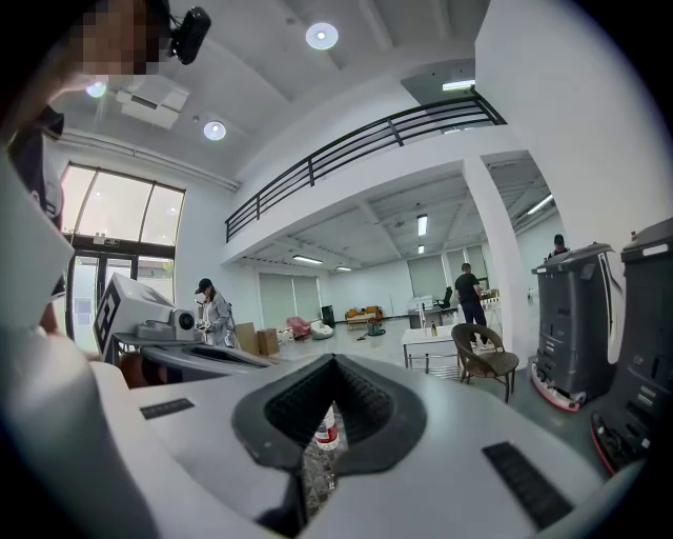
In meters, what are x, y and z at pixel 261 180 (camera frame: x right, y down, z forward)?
(-1.775, -2.253, 3.219)

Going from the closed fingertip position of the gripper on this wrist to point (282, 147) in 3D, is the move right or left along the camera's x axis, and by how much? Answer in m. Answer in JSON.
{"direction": "left", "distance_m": 1.208}

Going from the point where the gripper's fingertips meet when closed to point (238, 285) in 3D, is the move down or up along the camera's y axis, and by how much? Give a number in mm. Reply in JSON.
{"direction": "down", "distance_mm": 214}

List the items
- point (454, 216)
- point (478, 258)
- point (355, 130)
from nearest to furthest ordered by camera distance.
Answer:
point (355, 130) → point (454, 216) → point (478, 258)

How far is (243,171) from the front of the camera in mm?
3489

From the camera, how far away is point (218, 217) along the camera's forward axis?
3.561 metres

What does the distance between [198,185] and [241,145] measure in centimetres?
161.8

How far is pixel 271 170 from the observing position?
3.054 metres

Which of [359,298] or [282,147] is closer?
[282,147]

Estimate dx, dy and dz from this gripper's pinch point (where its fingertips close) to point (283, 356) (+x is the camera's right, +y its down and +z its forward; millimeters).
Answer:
(-1396, 2066, 3721)

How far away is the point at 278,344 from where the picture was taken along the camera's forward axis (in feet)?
13.786

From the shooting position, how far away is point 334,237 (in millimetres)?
3693

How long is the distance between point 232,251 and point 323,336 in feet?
12.889

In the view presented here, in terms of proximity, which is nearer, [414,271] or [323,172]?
[323,172]

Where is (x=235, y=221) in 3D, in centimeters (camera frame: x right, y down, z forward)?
(-262.3, -140.7, 358.6)

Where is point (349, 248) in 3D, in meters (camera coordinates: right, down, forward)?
(0.385, -0.796, 4.630)

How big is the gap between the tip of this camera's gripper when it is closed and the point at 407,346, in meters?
1.820

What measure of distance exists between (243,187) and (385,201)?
368.0 centimetres

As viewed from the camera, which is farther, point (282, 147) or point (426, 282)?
point (426, 282)

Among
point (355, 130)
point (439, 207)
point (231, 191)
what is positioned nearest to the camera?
point (355, 130)

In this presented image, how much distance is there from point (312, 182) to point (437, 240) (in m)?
4.534

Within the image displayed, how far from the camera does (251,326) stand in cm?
397.1

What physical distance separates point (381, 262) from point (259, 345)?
5.107 meters

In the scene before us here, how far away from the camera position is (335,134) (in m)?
2.311

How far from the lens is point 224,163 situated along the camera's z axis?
3.575m

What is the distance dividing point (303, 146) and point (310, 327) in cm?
525.4

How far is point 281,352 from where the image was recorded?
13.752 feet
